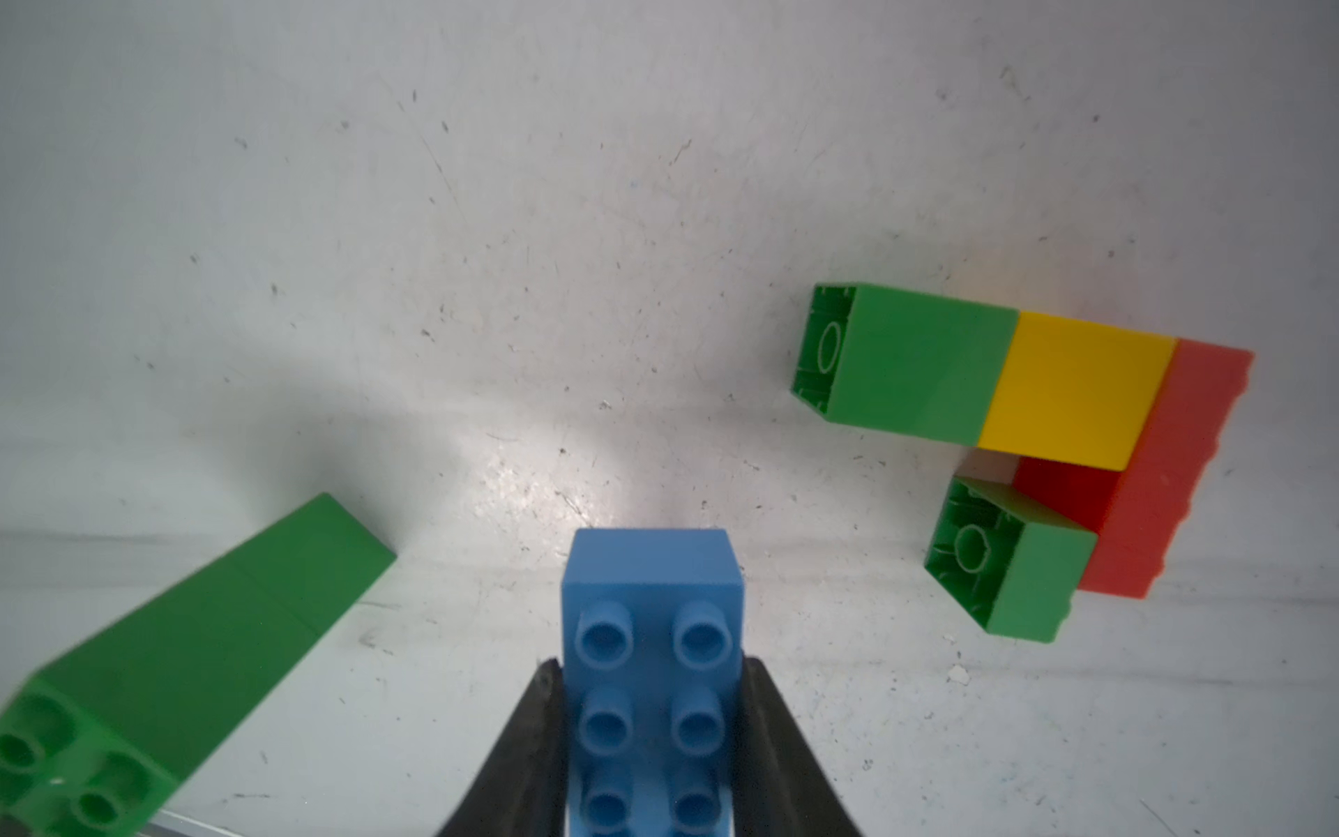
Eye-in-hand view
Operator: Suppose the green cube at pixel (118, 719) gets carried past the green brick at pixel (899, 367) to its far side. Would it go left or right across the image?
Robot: right
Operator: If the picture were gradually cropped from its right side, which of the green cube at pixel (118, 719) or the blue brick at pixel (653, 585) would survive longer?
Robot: the green cube
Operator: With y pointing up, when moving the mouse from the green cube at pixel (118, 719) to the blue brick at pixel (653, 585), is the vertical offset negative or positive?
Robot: positive
